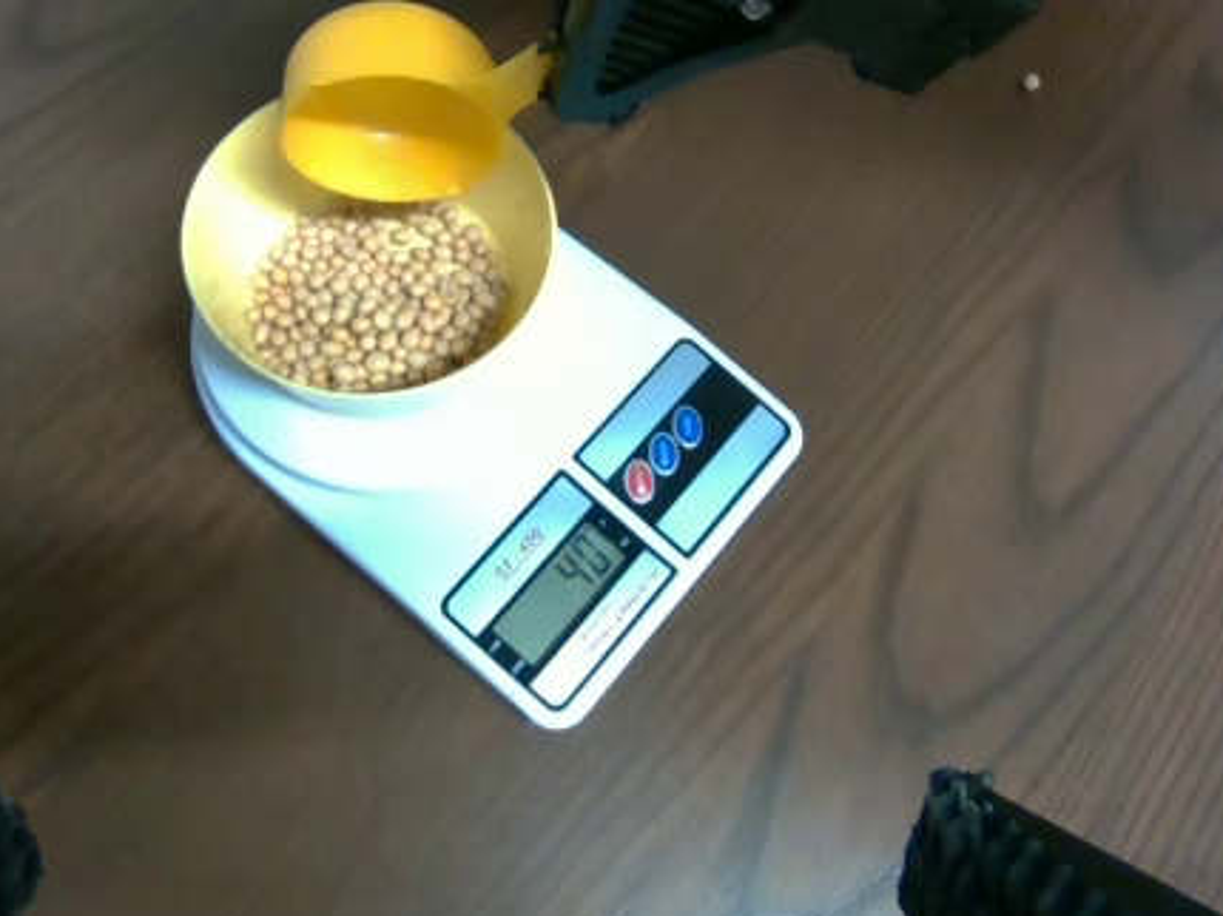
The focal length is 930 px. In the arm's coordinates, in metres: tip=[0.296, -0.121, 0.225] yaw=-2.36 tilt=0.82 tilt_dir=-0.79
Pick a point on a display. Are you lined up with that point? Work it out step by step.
Display: at (561, 593)
Spot straight below the gripper: (470, 854)
Offset right in the picture ≈ 0.031 m
Offset up in the picture ≈ 0.086 m
Picture right, in the arm's axes = (cos(yaw), sin(yaw)) = (cos(-2.36), sin(-2.36)) = (-0.710, -0.704)
Picture up, in the arm's axes = (-sin(yaw), cos(yaw)) = (0.704, -0.710)
Move = offset right × picture right + offset up × picture up = 0.031 × (-0.710, -0.704) + 0.086 × (0.704, -0.710) = (0.039, -0.083) m
Goal = tip + move = (0.296, -0.121) + (0.039, -0.083) = (0.335, -0.204) m
Length of the move = √(0.039² + (-0.083)²) = 0.092 m
Lined up (within 0.02 m)? 0.092 ≥ 0.02, so no
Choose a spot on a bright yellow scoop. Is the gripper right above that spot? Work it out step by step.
Bright yellow scoop: at (402, 100)
Spot straight below the gripper: (470, 854)
Offset right in the picture ≈ -0.021 m
Offset up in the picture ≈ 0.189 m
Picture right, in the arm's axes = (cos(yaw), sin(yaw)) = (cos(-2.36), sin(-2.36)) = (-0.710, -0.704)
Picture up, in the arm's axes = (-sin(yaw), cos(yaw)) = (0.704, -0.710)
Move = offset right × picture right + offset up × picture up = -0.021 × (-0.710, -0.704) + 0.189 × (0.704, -0.710) = (0.148, -0.119) m
Goal = tip + move = (0.296, -0.121) + (0.148, -0.119) = (0.444, -0.240) m
Length of the move = √(0.148² + (-0.119)²) = 0.190 m
Lined up (within 0.02 m)? 0.190 ≥ 0.02, so no
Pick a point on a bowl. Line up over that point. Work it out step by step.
Bowl: at (251, 194)
Spot straight below the gripper: (470, 854)
Offset right in the picture ≈ -0.078 m
Offset up in the picture ≈ 0.213 m
Picture right, in the arm's axes = (cos(yaw), sin(yaw)) = (cos(-2.36), sin(-2.36)) = (-0.710, -0.704)
Picture up, in the arm's axes = (-sin(yaw), cos(yaw)) = (0.704, -0.710)
Move = offset right × picture right + offset up × picture up = -0.078 × (-0.710, -0.704) + 0.213 × (0.704, -0.710) = (0.205, -0.096) m
Goal = tip + move = (0.296, -0.121) + (0.205, -0.096) = (0.501, -0.217) m
Length of the move = √(0.205² + (-0.096)²) = 0.226 m
Lined up to begin with (within 0.02 m)? 0.226 ≥ 0.02, so no
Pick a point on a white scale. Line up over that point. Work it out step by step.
White scale: at (536, 507)
Spot straight below the gripper: (470, 854)
Offset right in the picture ≈ 0.021 m
Offset up in the picture ≈ 0.117 m
Picture right, in the arm's axes = (cos(yaw), sin(yaw)) = (cos(-2.36), sin(-2.36)) = (-0.710, -0.704)
Picture up, in the arm's axes = (-sin(yaw), cos(yaw)) = (0.704, -0.710)
Move = offset right × picture right + offset up × picture up = 0.021 × (-0.710, -0.704) + 0.117 × (0.704, -0.710) = (0.067, -0.098) m
Goal = tip + move = (0.296, -0.121) + (0.067, -0.098) = (0.363, -0.219) m
Length of the move = √(0.067² + (-0.098)²) = 0.119 m
Lined up to begin with (within 0.02 m)? 0.119 ≥ 0.02, so no
